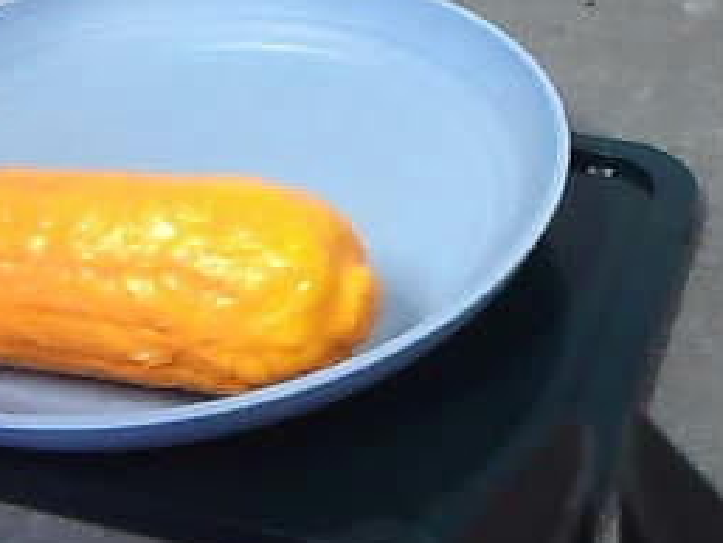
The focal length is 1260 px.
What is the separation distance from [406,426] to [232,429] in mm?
42

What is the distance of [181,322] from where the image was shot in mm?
274

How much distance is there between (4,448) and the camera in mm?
294

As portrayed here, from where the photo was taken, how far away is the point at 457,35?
378mm

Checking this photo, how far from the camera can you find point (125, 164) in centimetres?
37.8

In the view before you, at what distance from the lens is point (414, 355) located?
278mm

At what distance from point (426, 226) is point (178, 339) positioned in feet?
0.294

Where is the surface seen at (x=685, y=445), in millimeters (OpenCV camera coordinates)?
(72, 40, 283)

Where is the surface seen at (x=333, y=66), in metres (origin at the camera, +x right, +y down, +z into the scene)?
(-0.009, -0.064, 0.400)

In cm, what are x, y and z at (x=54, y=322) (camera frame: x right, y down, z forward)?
(-6.2, 1.0, 28.3)

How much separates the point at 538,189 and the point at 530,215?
0.034 ft

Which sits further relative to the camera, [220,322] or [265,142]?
[265,142]

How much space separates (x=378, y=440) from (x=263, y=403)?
3.5 cm

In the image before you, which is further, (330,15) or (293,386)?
(330,15)

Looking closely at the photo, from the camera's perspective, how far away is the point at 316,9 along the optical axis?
0.407 metres

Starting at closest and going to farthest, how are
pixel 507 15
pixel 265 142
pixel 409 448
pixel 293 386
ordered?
pixel 293 386 < pixel 409 448 < pixel 265 142 < pixel 507 15

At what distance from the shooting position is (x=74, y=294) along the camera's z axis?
0.280 m

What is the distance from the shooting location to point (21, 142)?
0.384m

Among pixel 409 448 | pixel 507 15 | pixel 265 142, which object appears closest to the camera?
pixel 409 448

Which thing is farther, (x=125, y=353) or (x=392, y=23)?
(x=392, y=23)

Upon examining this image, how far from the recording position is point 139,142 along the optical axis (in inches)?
15.17

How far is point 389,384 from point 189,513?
0.053 metres

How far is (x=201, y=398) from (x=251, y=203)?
0.045m
